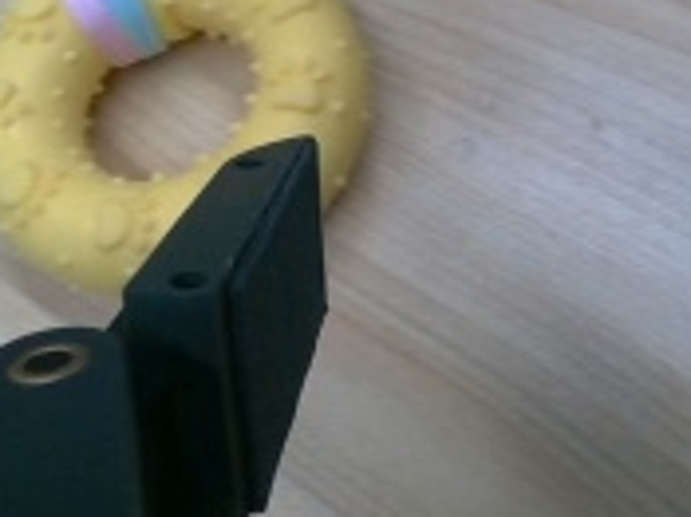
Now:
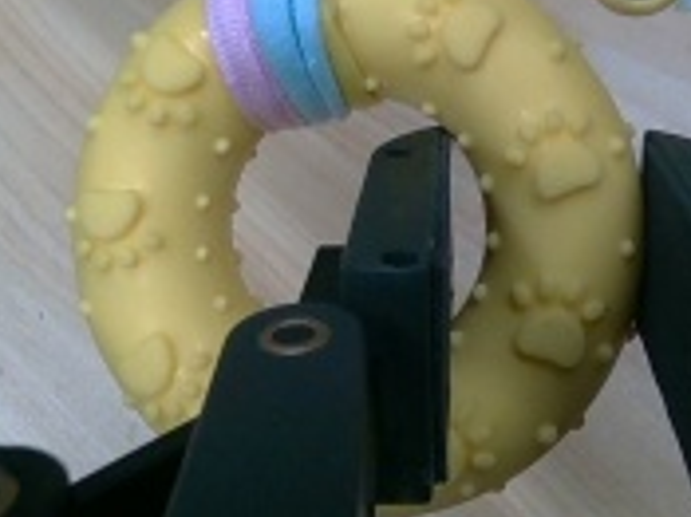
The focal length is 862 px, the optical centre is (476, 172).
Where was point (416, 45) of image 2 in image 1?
moved
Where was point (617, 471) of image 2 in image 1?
out of view
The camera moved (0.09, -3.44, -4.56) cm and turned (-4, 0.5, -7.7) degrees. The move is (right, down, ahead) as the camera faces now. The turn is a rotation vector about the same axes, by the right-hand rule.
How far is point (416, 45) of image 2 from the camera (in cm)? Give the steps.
In image 1: it moved, so can't triangulate
Depth ≈ 9.3 cm
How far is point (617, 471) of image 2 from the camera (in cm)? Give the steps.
In image 1: out of view, so can't triangulate
Depth ≈ 18.0 cm
